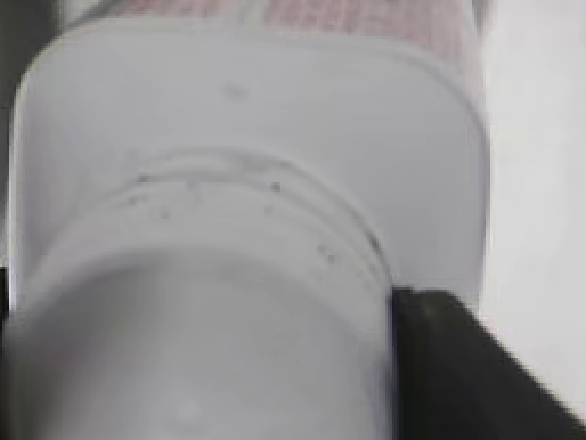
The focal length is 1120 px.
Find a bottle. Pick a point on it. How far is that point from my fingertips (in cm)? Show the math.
Where the fingertips would meet: at (202, 375), depth ≈ 12.1 cm
Bottle: at (249, 153), depth ≈ 11.9 cm
Forward = object depth - fingertip depth = 11.9 - 12.1 = -0.2 cm
Right of the fingertips ≈ 0.5 cm
Down from the fingertips ≈ -2.4 cm
Straight-line distance = √(forward² + right² + down²) = √((-0.2)² + 0.5² + (-2.4)²) = 2.5 cm
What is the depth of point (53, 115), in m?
0.13
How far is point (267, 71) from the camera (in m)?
0.12
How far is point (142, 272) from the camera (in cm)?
10.4
